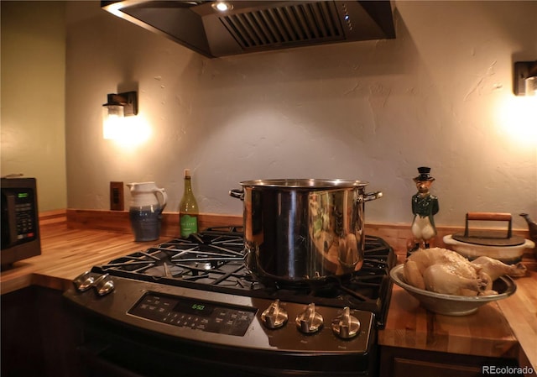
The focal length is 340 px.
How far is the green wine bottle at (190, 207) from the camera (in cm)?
135.8
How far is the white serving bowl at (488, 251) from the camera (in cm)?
88.4
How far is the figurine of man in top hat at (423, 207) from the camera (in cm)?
99.6
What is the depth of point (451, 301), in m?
0.66
